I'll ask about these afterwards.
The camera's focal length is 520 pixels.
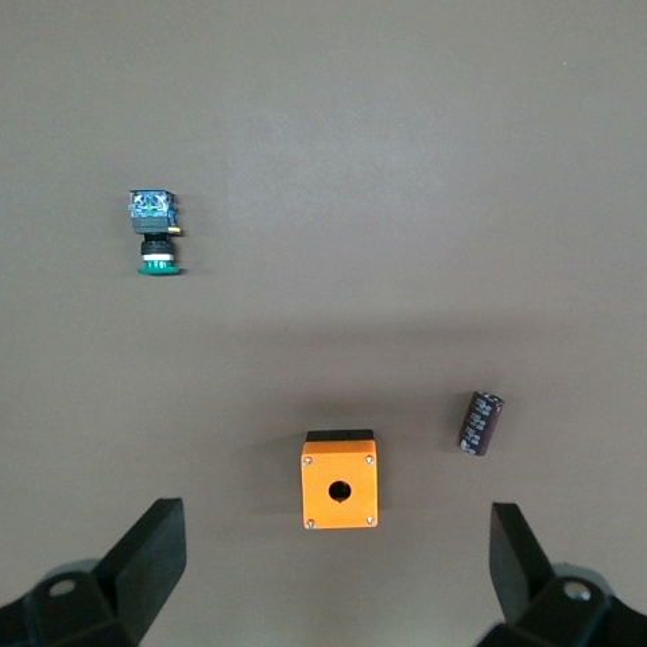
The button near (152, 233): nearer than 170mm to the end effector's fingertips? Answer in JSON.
{"estimate": false}

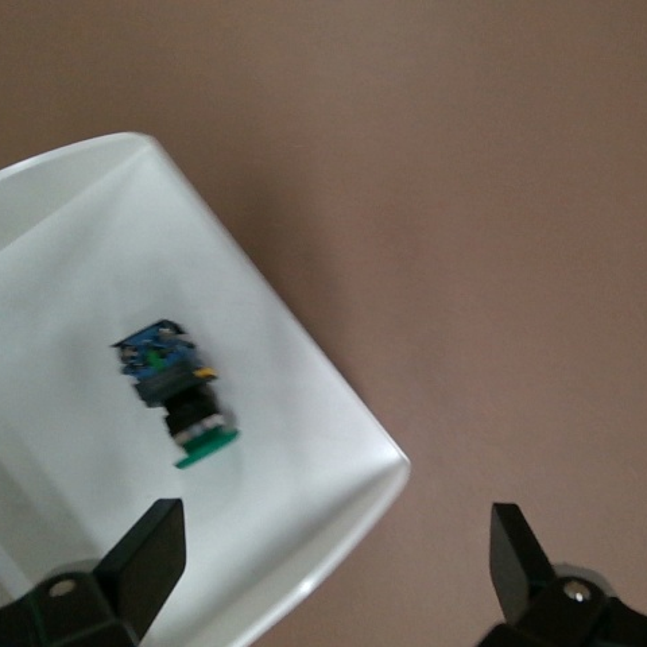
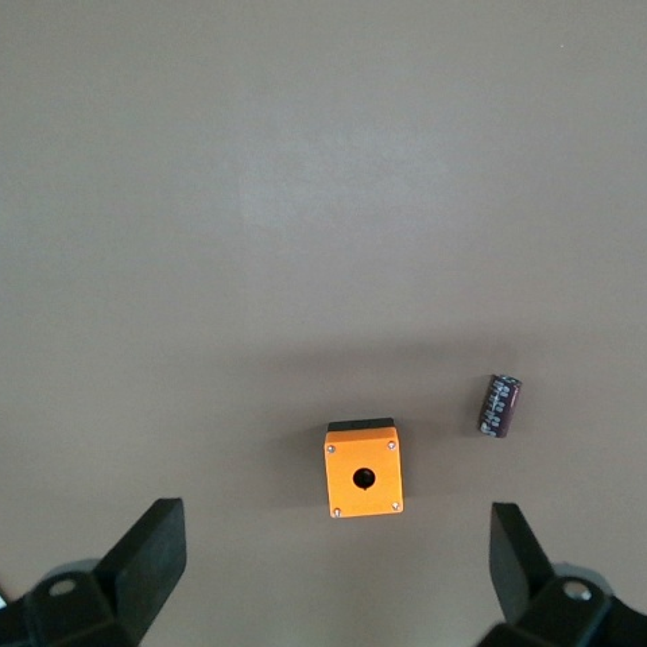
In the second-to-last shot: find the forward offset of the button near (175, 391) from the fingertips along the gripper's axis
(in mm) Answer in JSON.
{"estimate_mm": 159}

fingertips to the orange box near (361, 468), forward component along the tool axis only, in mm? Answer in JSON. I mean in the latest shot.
{"estimate_mm": 341}

